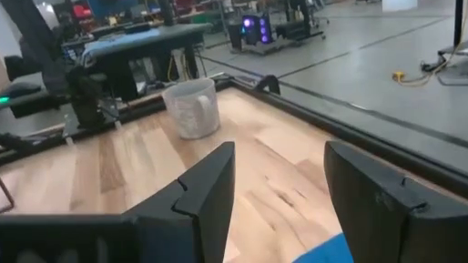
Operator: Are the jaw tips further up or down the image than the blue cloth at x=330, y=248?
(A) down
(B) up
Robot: (B) up
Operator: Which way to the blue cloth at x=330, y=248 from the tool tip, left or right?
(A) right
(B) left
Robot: (A) right
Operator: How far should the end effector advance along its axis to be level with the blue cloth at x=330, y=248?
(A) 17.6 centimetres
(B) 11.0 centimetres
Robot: (B) 11.0 centimetres
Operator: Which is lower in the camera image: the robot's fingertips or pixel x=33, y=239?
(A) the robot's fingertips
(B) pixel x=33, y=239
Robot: (B) pixel x=33, y=239
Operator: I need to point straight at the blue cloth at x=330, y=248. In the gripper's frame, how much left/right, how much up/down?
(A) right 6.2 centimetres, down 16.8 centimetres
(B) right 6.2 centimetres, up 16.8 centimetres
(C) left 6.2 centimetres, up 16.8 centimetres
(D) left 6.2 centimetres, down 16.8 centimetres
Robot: (A) right 6.2 centimetres, down 16.8 centimetres
